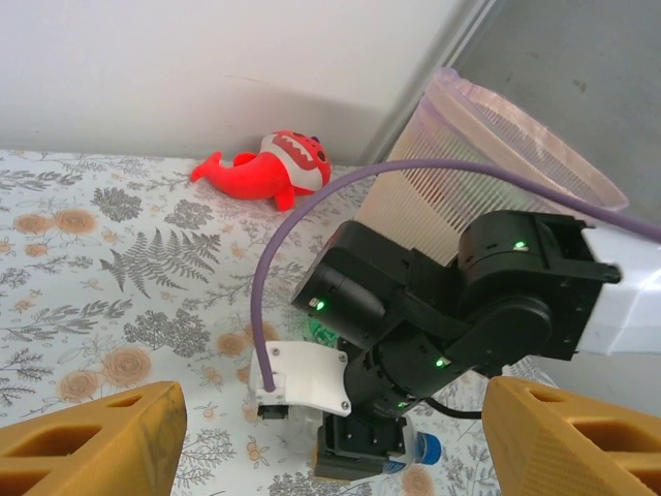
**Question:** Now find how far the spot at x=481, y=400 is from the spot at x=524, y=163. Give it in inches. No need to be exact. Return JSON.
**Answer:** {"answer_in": 14}

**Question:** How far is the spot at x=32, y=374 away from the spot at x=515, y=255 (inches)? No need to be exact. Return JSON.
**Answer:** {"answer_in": 15}

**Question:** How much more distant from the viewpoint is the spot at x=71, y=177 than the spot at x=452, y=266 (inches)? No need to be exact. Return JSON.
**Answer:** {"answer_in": 9}

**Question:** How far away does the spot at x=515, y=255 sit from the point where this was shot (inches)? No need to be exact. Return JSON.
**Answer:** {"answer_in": 8}

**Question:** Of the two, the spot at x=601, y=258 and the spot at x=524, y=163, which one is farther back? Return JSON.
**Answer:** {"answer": "spot at x=524, y=163"}

